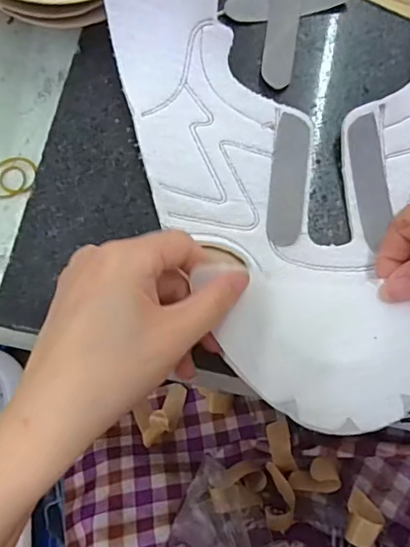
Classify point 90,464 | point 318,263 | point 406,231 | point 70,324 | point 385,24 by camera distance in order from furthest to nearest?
point 90,464, point 385,24, point 318,263, point 406,231, point 70,324

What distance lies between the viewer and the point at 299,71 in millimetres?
326

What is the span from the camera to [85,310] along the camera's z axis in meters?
0.213

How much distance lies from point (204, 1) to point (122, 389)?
23.5 cm

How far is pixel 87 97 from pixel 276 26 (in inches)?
5.14

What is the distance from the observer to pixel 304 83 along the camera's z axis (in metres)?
0.324

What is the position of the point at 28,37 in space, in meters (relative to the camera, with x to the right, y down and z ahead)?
(-0.122, -0.163, 0.357)

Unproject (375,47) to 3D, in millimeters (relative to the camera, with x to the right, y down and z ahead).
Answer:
(112, -147, 331)

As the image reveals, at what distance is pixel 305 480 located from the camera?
1.379ft

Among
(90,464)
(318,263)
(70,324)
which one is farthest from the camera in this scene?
(90,464)

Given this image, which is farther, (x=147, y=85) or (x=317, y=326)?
(x=147, y=85)

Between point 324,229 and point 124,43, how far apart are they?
163 mm

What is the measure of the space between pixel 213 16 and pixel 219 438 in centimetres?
37.3

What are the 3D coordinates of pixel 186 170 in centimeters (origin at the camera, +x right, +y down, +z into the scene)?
(-1.1, -6.2, 30.8)

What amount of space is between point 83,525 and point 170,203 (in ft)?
1.029

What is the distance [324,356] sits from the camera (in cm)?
25.9

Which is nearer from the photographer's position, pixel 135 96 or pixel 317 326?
pixel 317 326

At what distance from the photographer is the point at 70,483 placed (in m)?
0.492

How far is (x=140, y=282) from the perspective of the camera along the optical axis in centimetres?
22.4

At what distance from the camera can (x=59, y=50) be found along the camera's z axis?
1.173ft

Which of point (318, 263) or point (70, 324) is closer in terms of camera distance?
point (70, 324)

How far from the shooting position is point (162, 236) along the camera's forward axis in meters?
0.239

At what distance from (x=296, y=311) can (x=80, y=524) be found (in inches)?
12.50
